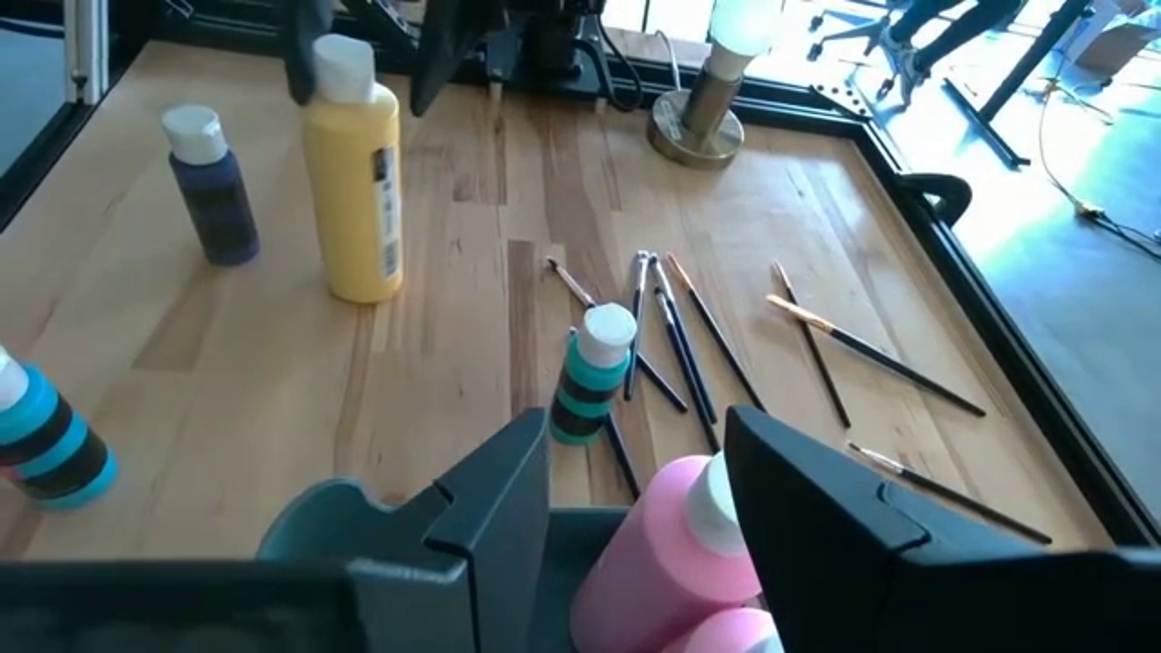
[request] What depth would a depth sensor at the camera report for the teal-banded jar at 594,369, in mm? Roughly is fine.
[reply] 300
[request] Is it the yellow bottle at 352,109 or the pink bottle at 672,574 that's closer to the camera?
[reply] pink bottle
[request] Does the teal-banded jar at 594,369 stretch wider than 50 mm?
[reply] No.
